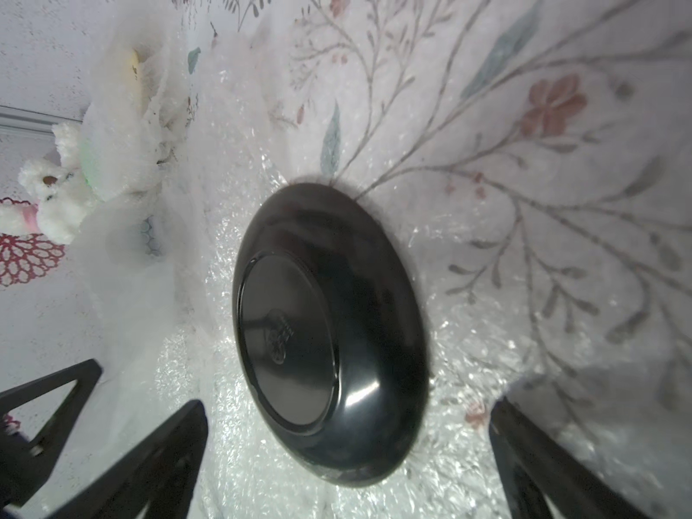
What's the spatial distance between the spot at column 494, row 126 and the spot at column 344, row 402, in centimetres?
11.1 centimetres or so.
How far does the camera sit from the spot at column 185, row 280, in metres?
Around 0.320 metres.
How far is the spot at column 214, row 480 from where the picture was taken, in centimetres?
I'd estimate 30.8 centimetres.
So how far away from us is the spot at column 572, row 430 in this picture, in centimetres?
Close to 8.3 centimetres.
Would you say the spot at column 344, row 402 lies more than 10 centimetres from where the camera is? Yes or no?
Yes
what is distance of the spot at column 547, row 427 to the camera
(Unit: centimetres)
8.8 centimetres from the camera.
